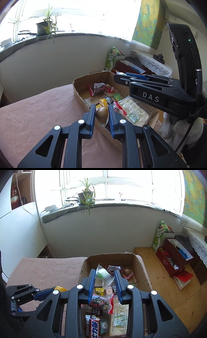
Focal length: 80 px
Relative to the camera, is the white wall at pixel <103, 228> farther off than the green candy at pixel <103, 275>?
yes
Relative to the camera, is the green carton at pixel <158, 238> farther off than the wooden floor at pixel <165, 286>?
yes
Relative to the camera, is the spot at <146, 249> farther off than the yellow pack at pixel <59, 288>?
yes
